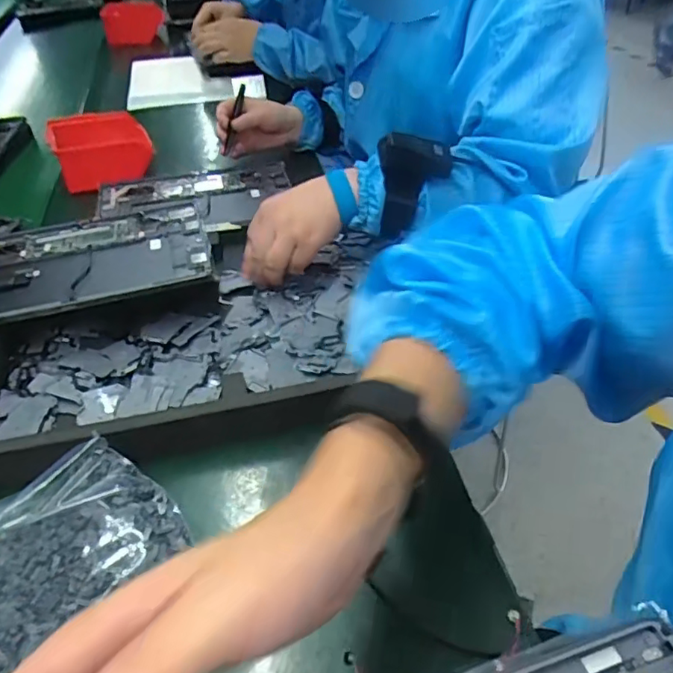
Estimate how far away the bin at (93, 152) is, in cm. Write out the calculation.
Edge pixels: (50, 148), (154, 148)
Actual size ~ 14.9 cm
Size in the image = 154 - 50 = 104 px
Focal length ~ 560 px
Depth = focal length * actual size / size in the image = 560 * 14.9 / 104 = 80.2 cm
